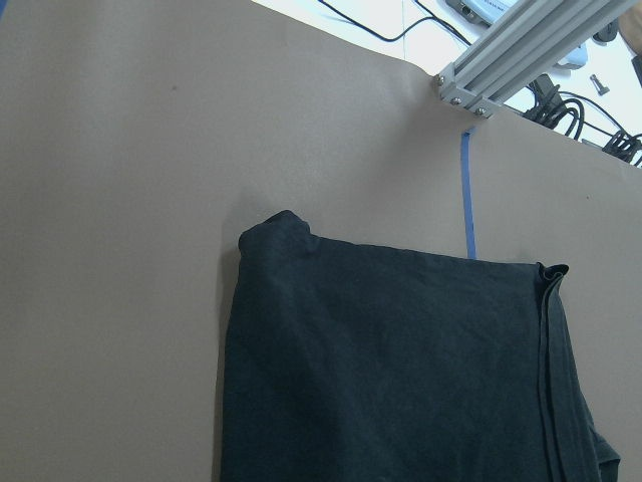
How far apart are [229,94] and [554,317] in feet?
1.144

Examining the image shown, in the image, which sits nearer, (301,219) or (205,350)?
(205,350)

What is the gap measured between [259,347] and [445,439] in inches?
6.17

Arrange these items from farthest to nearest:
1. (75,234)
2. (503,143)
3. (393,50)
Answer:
(393,50), (503,143), (75,234)

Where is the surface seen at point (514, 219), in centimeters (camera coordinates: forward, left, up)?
(46.9, -19.3, 2.4)

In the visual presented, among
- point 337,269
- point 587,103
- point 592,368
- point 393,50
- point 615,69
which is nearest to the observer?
point 337,269

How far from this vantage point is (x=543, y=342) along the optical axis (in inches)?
16.39

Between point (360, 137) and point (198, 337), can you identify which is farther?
point (360, 137)

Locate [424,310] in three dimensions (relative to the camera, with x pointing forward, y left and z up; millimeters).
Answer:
(376, -83, -54)

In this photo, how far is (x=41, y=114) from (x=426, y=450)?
1.124 ft

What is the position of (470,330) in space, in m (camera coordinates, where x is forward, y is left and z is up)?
(0.390, -0.125, -0.073)

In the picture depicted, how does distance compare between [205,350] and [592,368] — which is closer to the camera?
[205,350]

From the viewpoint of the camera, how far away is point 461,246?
0.425 metres

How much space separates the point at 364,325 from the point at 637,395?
32.1cm

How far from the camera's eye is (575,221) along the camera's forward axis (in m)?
0.512

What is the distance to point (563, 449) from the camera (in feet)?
1.251

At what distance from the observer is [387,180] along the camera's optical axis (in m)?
0.410

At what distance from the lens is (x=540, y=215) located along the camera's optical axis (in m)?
0.489

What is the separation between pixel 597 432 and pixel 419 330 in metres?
0.204

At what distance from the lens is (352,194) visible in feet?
1.275

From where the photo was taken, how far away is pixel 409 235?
40.2 centimetres

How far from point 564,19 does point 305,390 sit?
13.76 inches

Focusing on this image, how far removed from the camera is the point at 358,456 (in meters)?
0.299
